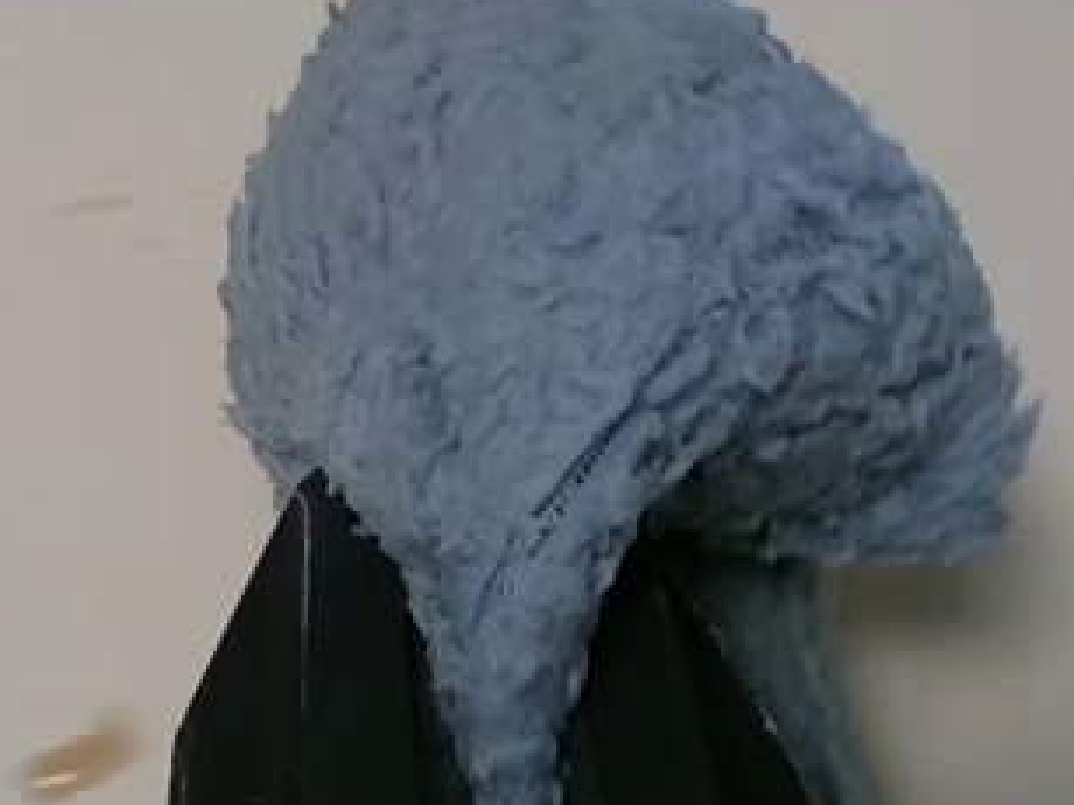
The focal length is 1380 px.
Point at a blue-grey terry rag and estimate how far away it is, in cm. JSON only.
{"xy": [585, 274], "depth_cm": 8.8}
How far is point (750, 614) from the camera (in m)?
0.106
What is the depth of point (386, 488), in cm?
9.2
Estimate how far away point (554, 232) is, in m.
0.090
